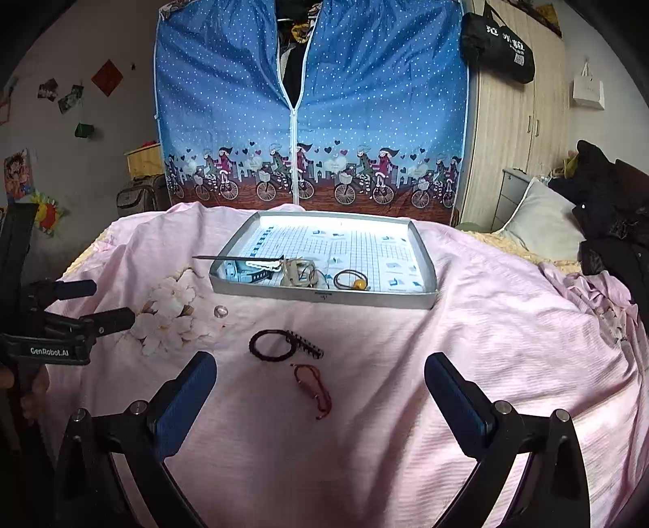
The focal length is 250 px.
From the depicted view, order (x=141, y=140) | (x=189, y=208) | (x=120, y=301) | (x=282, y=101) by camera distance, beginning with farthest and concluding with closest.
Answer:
(x=141, y=140) → (x=282, y=101) → (x=189, y=208) → (x=120, y=301)

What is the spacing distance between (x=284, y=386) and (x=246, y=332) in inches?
3.84

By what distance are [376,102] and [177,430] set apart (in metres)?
1.120

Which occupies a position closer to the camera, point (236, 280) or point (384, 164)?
point (236, 280)

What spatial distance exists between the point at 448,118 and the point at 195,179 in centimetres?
125.0

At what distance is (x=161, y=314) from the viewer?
320 mm

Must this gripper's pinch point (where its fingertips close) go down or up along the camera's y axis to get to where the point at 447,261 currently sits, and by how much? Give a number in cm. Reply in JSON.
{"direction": "up", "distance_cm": 7.7}

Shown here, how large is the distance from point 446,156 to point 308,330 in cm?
106.4

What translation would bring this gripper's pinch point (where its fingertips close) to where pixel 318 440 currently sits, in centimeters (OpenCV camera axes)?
(-0.3, 10.7, 6.6)

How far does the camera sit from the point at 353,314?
1.124ft

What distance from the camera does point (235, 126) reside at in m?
0.923

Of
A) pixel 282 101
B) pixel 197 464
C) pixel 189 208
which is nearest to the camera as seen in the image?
pixel 197 464

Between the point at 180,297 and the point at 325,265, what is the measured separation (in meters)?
0.250

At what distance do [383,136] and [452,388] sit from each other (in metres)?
1.061

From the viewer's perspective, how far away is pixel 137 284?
361 millimetres

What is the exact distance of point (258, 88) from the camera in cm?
82.0

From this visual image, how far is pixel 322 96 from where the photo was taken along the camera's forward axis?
2.756ft

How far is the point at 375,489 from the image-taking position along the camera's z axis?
0.152m

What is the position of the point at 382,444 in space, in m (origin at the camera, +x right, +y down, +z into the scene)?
(0.056, 0.147, 0.188)

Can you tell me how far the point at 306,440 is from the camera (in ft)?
0.641

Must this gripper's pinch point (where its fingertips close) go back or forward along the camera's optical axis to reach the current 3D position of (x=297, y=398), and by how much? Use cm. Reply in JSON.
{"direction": "forward", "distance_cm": 10.5}

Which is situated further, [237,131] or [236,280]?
[237,131]

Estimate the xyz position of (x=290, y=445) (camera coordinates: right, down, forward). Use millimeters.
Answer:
(-27, 146, 189)

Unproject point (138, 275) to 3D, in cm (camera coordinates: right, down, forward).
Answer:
(-34.3, -1.4, 38.0)

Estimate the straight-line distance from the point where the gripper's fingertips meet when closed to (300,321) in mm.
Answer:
205

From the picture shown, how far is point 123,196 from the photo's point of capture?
3.613 ft

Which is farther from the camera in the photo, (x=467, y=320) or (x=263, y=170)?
(x=263, y=170)
